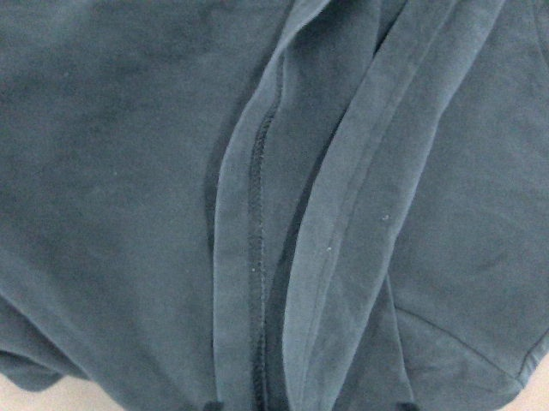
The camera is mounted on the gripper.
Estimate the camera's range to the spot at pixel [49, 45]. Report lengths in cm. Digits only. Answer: 18
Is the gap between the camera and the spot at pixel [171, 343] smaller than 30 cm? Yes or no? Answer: Yes.
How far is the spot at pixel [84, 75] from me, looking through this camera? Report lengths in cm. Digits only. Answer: 18
